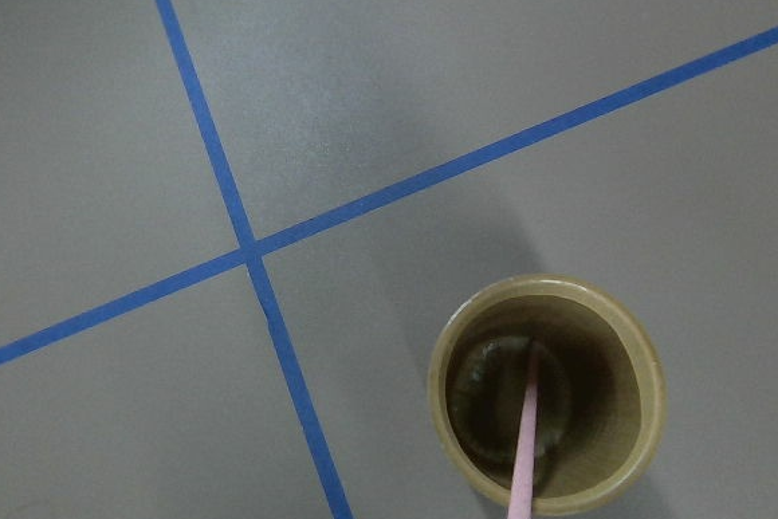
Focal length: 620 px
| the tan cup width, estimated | 7.9 centimetres. |
